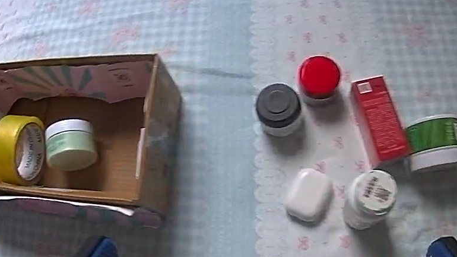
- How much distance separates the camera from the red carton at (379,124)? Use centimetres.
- 38.5 centimetres.
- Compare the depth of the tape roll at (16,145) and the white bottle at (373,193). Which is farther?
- The tape roll.
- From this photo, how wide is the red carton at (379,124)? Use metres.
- 0.045 metres.
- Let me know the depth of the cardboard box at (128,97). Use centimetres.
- 44.4 centimetres.
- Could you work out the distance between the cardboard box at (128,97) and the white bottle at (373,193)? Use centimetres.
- 32.0 centimetres.
